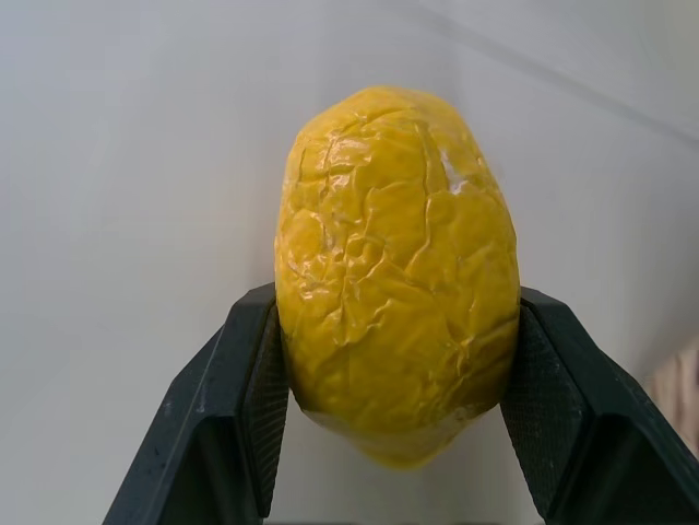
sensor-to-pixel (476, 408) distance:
0.076 metres
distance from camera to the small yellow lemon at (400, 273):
0.069 metres
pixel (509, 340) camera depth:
0.076 metres
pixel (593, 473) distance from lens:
0.063 metres
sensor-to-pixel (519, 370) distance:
0.079 metres
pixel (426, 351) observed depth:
0.069 metres
